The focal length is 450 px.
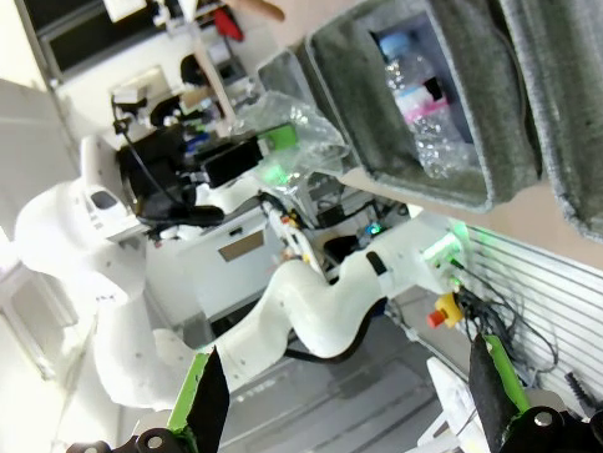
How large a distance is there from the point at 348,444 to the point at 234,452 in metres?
1.101

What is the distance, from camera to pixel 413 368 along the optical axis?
4.096 m

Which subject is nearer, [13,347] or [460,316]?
[460,316]

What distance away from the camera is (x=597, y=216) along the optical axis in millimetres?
260

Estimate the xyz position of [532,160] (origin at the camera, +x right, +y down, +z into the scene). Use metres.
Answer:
(0.206, -0.060, 0.368)

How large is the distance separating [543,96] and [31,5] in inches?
248.92

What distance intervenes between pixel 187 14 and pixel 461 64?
2070 mm

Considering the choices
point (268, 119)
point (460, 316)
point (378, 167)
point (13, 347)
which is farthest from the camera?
point (13, 347)

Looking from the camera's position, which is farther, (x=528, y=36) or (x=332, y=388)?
(x=332, y=388)

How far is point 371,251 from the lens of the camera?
934mm

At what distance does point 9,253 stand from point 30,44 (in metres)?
3.546

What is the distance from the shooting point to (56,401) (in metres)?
2.360

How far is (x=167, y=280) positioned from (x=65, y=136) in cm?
240.7

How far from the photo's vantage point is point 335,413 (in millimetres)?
3958

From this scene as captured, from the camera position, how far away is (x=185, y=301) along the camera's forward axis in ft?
18.026

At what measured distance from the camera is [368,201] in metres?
2.548

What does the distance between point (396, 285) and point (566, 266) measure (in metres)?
0.384

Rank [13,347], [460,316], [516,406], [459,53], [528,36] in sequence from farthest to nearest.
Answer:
[13,347] → [460,316] → [459,53] → [528,36] → [516,406]

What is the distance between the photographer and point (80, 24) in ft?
16.498

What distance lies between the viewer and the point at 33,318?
2.610 meters

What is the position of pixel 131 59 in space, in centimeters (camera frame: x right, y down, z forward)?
(-222.1, -215.3, 535.2)

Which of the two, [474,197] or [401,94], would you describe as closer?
[474,197]

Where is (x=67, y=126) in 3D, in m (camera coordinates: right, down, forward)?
(-3.168, -1.347, 5.504)
